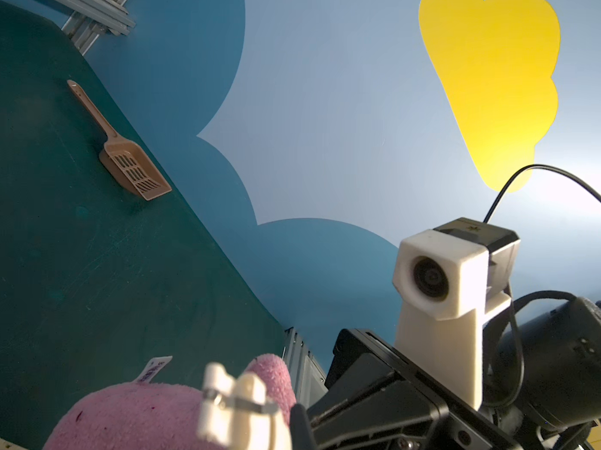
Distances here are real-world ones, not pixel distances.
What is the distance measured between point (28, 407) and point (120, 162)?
325 millimetres

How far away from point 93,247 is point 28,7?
40.4 centimetres

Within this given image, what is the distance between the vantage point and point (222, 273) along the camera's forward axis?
0.55 metres

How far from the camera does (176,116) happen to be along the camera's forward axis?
1.909ft

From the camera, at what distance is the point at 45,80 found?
40.7cm

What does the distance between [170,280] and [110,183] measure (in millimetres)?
160

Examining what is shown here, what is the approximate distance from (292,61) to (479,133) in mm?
354

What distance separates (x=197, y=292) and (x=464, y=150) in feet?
1.74

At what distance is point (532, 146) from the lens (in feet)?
1.78

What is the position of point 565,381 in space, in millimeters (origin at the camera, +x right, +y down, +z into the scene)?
(157, 87, 174)

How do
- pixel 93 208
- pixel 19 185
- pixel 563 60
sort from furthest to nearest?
pixel 563 60
pixel 93 208
pixel 19 185

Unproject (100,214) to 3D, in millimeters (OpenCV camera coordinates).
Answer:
(-267, -12, 369)

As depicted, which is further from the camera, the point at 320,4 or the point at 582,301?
the point at 320,4

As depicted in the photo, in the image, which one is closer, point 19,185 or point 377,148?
point 19,185

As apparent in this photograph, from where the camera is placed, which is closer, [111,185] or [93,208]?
[93,208]

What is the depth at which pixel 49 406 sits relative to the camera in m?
0.22

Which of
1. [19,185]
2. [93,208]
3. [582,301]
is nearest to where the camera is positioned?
[582,301]

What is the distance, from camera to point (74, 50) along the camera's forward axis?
498 mm

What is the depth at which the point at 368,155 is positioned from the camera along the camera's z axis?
1.879 ft

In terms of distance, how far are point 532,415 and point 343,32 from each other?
0.54 m

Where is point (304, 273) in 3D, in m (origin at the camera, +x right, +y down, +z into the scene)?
(0.006, 0.108, 0.653)

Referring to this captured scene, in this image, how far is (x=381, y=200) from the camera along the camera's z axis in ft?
1.95

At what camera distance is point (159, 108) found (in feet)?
1.90
